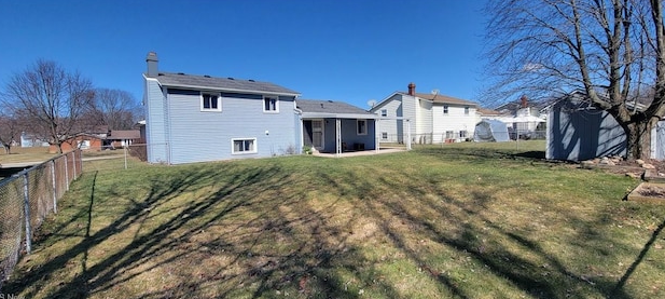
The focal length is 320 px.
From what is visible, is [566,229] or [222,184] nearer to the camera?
[566,229]

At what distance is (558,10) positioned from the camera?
408 inches

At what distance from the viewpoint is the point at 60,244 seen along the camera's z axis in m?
4.64

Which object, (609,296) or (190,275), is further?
(190,275)

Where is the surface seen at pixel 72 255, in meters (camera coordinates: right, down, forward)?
(-3.49, 1.42, 4.19)

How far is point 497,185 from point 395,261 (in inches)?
208

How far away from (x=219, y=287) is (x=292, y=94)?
650 inches

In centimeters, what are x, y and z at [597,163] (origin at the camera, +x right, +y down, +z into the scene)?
(899, 48, 1078)

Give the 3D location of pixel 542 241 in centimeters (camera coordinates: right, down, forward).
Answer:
(286, 125, 431)

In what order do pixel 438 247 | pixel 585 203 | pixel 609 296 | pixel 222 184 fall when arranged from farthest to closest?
pixel 222 184 → pixel 585 203 → pixel 438 247 → pixel 609 296

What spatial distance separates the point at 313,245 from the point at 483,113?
42505 mm

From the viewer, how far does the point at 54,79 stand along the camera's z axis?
85.8ft

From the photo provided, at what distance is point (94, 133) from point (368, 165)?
33.3 meters

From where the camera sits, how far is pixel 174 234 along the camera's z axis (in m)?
4.92

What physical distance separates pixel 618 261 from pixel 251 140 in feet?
53.7

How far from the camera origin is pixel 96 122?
34865 millimetres

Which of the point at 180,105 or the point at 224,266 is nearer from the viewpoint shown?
the point at 224,266

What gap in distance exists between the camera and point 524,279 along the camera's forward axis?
130 inches

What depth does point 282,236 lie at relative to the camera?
4.70 metres

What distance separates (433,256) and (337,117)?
13955 mm

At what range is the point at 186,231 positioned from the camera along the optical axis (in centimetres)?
507

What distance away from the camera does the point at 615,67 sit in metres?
9.64

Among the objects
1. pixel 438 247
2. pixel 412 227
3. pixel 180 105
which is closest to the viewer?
pixel 438 247
